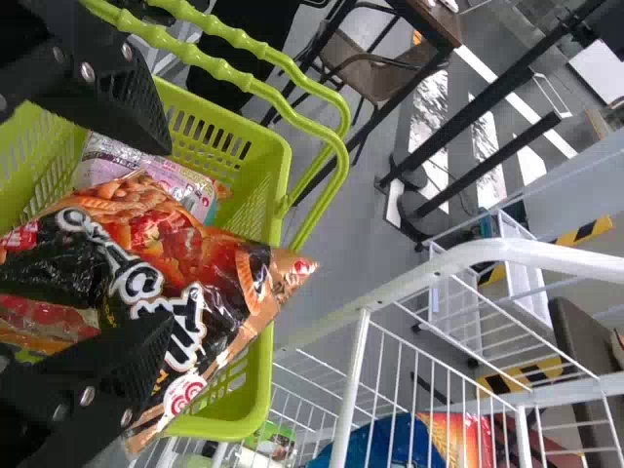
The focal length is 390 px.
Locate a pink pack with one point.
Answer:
(119, 156)

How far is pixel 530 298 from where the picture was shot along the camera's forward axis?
1565 mm

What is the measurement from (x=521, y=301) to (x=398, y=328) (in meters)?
0.550

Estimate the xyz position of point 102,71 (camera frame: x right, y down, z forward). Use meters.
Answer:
(-0.066, -0.050, 0.118)

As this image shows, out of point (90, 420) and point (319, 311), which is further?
point (319, 311)

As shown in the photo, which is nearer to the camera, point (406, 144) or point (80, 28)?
point (80, 28)

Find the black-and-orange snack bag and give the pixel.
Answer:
(210,263)

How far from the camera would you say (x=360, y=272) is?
1.818 m

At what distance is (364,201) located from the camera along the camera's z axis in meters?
2.103

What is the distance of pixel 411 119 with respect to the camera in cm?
294.4

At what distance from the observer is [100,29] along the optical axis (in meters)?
0.117

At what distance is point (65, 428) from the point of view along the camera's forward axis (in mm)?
97

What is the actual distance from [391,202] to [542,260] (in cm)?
196.4

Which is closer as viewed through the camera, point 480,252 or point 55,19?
point 55,19

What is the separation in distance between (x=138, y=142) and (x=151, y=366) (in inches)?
3.48

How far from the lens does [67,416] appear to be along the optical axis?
3.86 inches

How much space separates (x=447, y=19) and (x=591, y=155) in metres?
1.342

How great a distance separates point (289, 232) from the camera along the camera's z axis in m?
1.723

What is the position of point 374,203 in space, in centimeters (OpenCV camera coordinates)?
(32.6, -15.9, 215.0)
